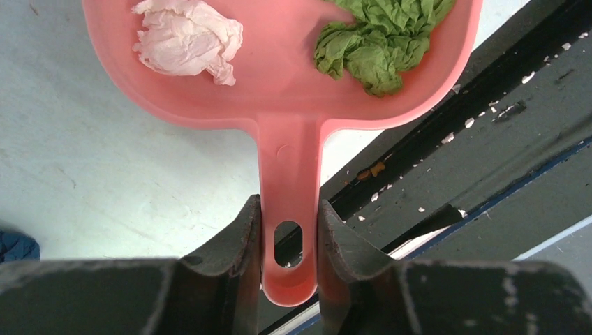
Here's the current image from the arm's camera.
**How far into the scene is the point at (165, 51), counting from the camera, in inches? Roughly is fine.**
5 inches.

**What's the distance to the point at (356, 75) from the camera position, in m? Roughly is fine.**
I'd say 0.13 meters.

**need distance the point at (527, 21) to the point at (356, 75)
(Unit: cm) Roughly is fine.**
Close to 9 centimeters.

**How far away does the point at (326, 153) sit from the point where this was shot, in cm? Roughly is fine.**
It's about 17 centimeters away.

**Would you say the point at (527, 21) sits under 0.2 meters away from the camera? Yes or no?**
yes

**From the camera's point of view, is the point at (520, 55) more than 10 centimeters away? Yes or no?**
yes

